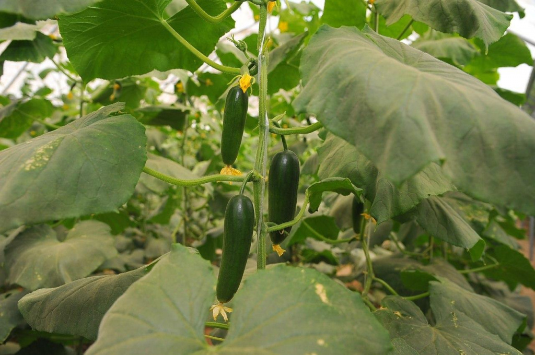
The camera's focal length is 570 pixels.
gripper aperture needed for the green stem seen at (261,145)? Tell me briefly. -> Maybe 1.2 cm.
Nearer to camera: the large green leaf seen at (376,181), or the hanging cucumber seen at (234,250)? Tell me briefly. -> It's the hanging cucumber.
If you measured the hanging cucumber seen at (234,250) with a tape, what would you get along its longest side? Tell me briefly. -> Looks like 15.8 cm.
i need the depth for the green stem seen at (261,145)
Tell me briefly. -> Its depth is about 76.2 cm.
